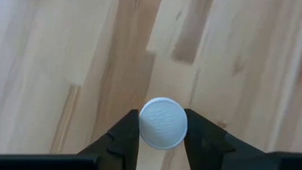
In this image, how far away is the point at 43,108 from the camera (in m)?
0.169

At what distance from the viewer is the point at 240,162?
0.051m

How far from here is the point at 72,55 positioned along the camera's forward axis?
0.171 meters

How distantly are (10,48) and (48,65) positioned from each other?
4.1 cm

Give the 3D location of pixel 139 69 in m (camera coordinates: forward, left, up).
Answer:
(0.170, 0.011, 0.014)

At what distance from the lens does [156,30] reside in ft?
0.563

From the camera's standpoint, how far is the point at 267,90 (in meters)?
0.169

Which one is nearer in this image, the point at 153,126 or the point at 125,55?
the point at 153,126

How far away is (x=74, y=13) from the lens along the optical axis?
0.566 ft

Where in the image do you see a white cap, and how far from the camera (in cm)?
(162, 124), 9.3 cm

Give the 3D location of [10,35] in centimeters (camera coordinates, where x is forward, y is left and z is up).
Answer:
(17.2, 13.5, 4.8)

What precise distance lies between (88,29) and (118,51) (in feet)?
0.117

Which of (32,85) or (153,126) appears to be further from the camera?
(32,85)

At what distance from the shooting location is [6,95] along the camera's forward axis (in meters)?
0.170

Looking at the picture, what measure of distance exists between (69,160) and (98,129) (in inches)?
5.51

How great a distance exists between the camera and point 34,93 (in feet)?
0.557
